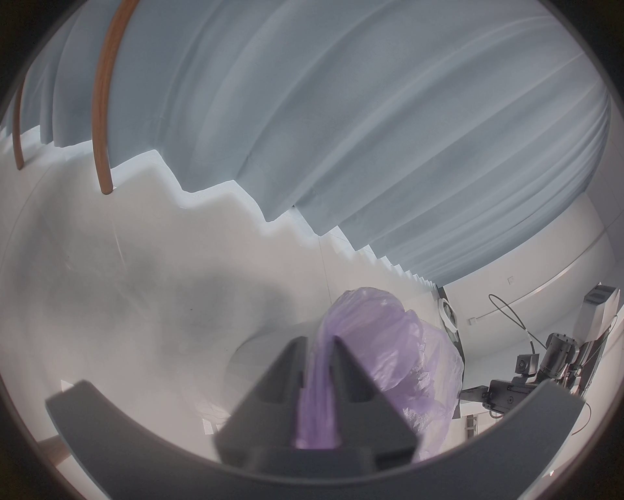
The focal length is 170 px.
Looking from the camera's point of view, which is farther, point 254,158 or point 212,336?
point 254,158

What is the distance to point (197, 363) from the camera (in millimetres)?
203

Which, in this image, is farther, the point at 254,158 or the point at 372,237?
the point at 372,237

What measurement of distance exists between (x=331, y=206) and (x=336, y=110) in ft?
0.831

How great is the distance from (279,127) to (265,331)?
0.417 meters

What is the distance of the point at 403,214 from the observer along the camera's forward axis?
516 mm

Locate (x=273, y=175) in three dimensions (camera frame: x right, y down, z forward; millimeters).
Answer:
(-89, -168, 353)

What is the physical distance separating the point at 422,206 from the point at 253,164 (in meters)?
0.512

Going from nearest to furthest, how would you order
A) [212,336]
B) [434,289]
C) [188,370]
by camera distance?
[188,370] < [212,336] < [434,289]

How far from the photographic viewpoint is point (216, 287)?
287 mm

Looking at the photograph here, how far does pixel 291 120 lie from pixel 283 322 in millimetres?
423

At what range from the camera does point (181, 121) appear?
20.7 centimetres

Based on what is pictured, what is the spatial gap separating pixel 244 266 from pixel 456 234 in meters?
0.992

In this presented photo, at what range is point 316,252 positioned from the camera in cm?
54.4

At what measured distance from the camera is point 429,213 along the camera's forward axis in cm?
60.2

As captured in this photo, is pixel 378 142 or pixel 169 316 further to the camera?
pixel 378 142

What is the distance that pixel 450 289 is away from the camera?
5.967 feet

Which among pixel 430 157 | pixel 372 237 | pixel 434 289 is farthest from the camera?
pixel 434 289

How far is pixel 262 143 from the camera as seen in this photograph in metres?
0.327

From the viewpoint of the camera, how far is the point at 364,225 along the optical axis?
23.56 inches

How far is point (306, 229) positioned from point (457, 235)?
829 millimetres

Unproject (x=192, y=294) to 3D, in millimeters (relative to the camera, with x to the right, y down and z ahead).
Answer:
(-212, 76, 251)

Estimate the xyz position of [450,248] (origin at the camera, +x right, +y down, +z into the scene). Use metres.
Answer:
(0.832, -0.015, 0.848)
